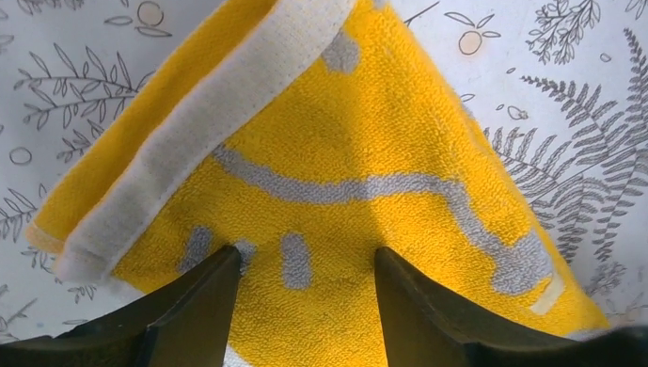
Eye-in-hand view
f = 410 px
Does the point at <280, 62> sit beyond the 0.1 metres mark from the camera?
yes
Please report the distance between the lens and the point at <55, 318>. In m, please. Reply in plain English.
From where the picture was taken, the point at <55, 318> is about 0.146 metres away.
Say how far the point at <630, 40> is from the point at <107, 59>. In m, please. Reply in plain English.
Straight-line distance, the point at <630, 40> to the point at <107, 59>: 0.189 metres.
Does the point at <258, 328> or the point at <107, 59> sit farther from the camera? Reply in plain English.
Seen from the camera, of the point at <258, 328> and the point at <107, 59> the further one is the point at <258, 328>.
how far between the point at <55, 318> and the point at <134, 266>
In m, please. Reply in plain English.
The real-world distance between the point at <55, 318> and the point at <134, 266> is approximately 0.039 metres.
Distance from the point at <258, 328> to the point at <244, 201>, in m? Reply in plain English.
The estimated distance from the point at <258, 328> to the point at <244, 201> is 0.053 metres.
